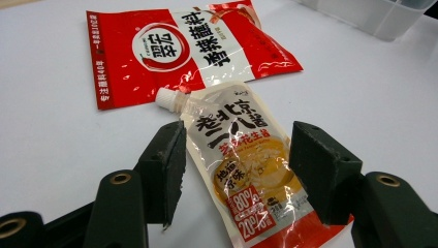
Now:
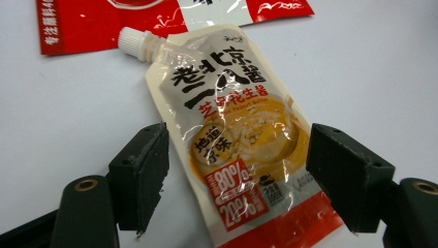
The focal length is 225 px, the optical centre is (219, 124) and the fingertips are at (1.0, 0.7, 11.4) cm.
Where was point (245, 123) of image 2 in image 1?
[254, 158]
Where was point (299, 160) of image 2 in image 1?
[296, 186]
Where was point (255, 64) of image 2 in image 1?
[259, 112]
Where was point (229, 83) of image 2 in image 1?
[240, 128]
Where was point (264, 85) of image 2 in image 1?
[267, 128]
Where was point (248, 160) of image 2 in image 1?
[257, 186]
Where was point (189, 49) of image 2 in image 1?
[207, 102]
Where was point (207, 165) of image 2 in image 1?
[227, 191]
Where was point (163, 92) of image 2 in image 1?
[190, 136]
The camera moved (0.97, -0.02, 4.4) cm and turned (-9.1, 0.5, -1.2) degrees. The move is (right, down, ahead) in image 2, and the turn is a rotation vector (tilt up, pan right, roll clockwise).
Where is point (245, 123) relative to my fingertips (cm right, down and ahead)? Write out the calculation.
In image 1: (254, 158)
Lens distortion: small
Corrected for the turn = (254, 158) rotated by (9.1, -0.5, 1.2) degrees = (251, 123)
Shift in x = 251 - 245 = 6 px, too small to triangulate
Depth by eye: about 12.7 cm
Right of the camera = (x - centre x) * depth / focal length = (245 - 219) * 12.7 / 225 = 1.5 cm
Down from the camera = (y - centre y) * depth / focal length = (123 - 124) * 12.7 / 225 = -0.1 cm
From the fingertips = (right, down, depth) - fingertips = (1.5, -0.1, 12.7) - (1.0, 0.7, 11.4) = (0.5, -0.8, 1.3) cm
If I closed now, would that point be between the fingertips? no
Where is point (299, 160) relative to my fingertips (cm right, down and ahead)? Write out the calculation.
In image 1: (296, 186)
Lens distortion: small
Corrected for the turn = (296, 186) rotated by (9.1, -0.5, 1.2) degrees = (291, 150)
Shift in y = 150 - 160 = -10 px
Pixels from centre = 150 - 124 = 26 px
Depth = (focal length * move down - pixels from centre * move ahead) / shift = (225 * (-0.02) - 26 * 4.4) / (-10) = (-4.5 - 114.4) / (-10) = -118.9 / (-10) = 11.9 cm
Right of the camera = (x - centre x) * depth / focal length = (299 - 219) * 11.9 / 225 = 4.2 cm
Down from the camera = (y - centre y) * depth / focal length = (160 - 124) * 11.9 / 225 = 1.9 cm
From the fingertips = (right, down, depth) - fingertips = (4.2, 1.9, 11.9) - (1.0, 0.7, 11.4) = (3.2, 1.2, 0.5) cm
If I closed now, would that point be between the fingertips? maybe
